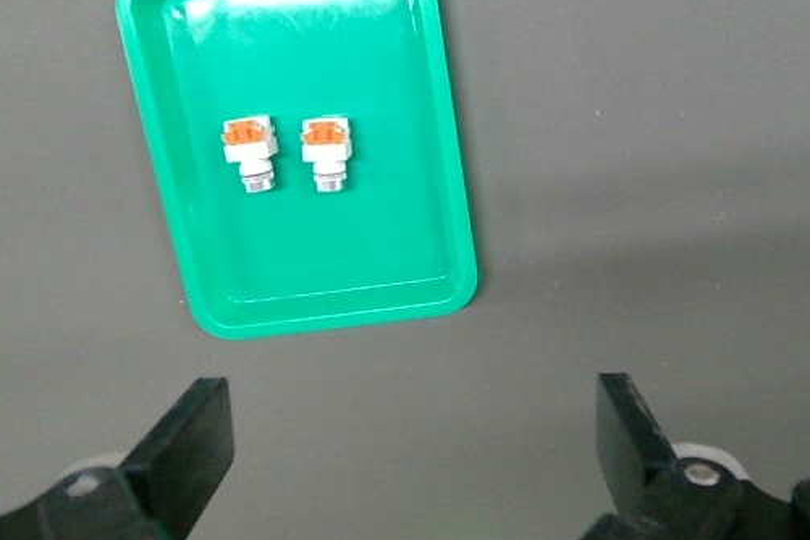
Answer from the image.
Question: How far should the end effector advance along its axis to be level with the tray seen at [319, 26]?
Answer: 38.6 centimetres

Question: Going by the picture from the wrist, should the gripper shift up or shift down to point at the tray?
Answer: up

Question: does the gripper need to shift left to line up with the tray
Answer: yes

